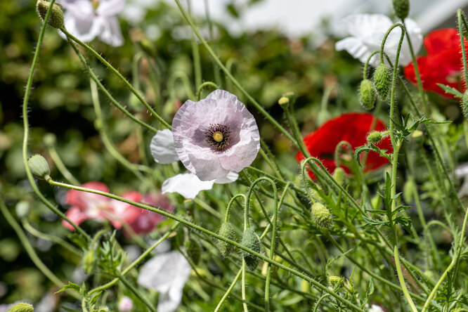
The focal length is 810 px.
* **the green seed pod at (252, 245) span across:** 1.1 cm.
* **nearer of the red poppy flower at (348, 133) and the green seed pod at (252, 245):** The green seed pod.
* **larger of pair the green seed pod at (252, 245) and the red poppy flower at (348, 133):** The red poppy flower.
* **distance from the green seed pod at (252, 245) to the pale white flower in background at (374, 36):** 23.1 cm.
* **estimated 3D distance, the red poppy flower at (348, 133) to the white petal at (186, 185):** 18.5 cm.
* **the white petal at (186, 185) camera distance:** 56.7 cm.
